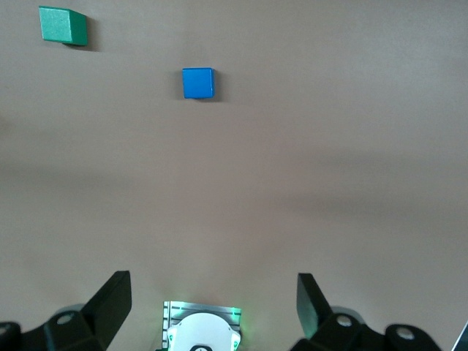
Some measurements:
- The blue cube at pixel x=198, y=82 is where the green cube at pixel x=63, y=25 has to end up. Which way does it move, left or right?
- right
- Given a maximum jaw aperture of 9.2 cm, is the blue cube at pixel x=198, y=82 too wide to be grasped between the jaws?
- no
- In this photo, which way must the green cube at pixel x=63, y=25 travel vertically to reach the blue cube at pixel x=198, y=82: up or down?
- down
